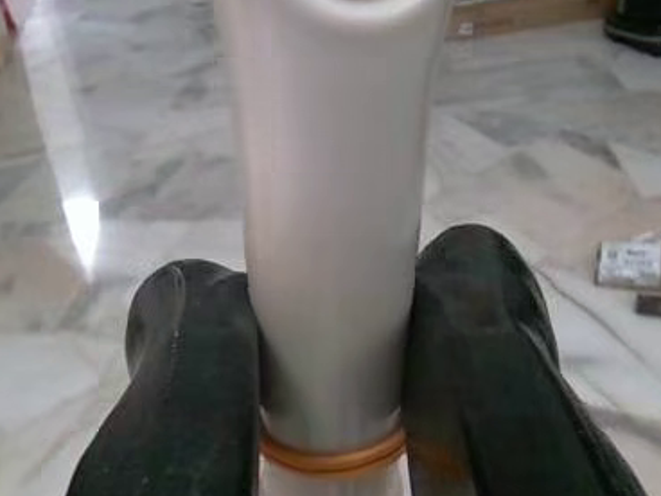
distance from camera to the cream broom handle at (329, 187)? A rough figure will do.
3 inches
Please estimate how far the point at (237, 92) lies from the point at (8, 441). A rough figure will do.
46 inches
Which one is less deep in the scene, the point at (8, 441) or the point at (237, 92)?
the point at (237, 92)
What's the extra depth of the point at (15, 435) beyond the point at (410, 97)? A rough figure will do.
40 inches
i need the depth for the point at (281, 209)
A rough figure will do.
3 inches
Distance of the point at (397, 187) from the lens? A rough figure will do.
3 inches
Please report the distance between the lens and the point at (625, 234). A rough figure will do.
55 inches
